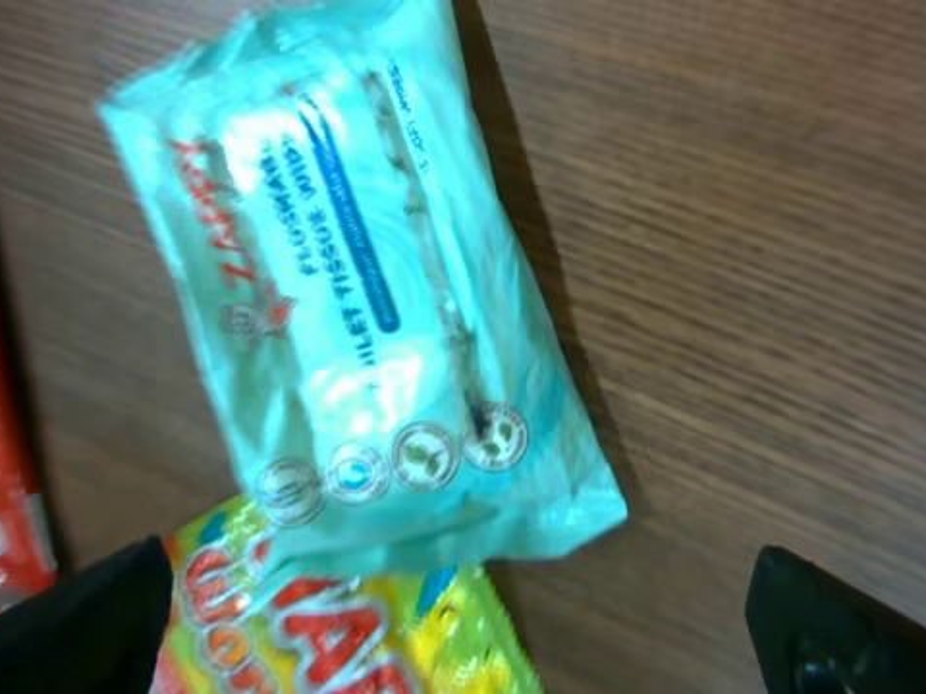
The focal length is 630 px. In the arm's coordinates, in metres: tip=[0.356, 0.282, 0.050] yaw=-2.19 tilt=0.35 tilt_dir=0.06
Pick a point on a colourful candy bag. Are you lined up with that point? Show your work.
Colourful candy bag: at (390, 635)
Going straight down, the gripper lands at: (500, 484)
Gap right in the image: about -0.028 m
Gap up in the image: about -0.046 m
Image right, in the arm's axes = (cos(yaw), sin(yaw)) = (cos(-2.19), sin(-2.19)) = (-0.580, -0.814)
Image up, in the arm's axes = (-sin(yaw), cos(yaw)) = (0.814, -0.580)
Move = gap right * image right + gap up * image up = -0.028 * (-0.580, -0.814) + (-0.046) * (0.814, -0.580) = (-0.021, 0.049) m
Target = tip + move = (0.356, 0.282) + (-0.021, 0.049) = (0.335, 0.331) m
Distance to move = sqrt((-0.021)^2 + 0.049^2) = 0.053 m
Lined up (within 0.02 m)? 0.053 >= 0.02, so no
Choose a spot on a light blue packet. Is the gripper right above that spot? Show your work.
Light blue packet: at (419, 463)
Going straight down, the gripper lands at: (500, 484)
Gap right in the image: about -0.017 m
Gap up in the image: about 0.004 m
Image right, in the arm's axes = (cos(yaw), sin(yaw)) = (cos(-2.19), sin(-2.19)) = (-0.580, -0.814)
Image up, in the arm's axes = (-sin(yaw), cos(yaw)) = (0.814, -0.580)
Move = gap right * image right + gap up * image up = -0.017 * (-0.580, -0.814) + 0.004 * (0.814, -0.580) = (0.013, 0.012) m
Target = tip + move = (0.356, 0.282) + (0.013, 0.012) = (0.369, 0.294) m
Distance to move = sqrt(0.013^2 + 0.012^2) = 0.018 m
Lined up (within 0.02 m)? 0.018 < 0.02, so yes
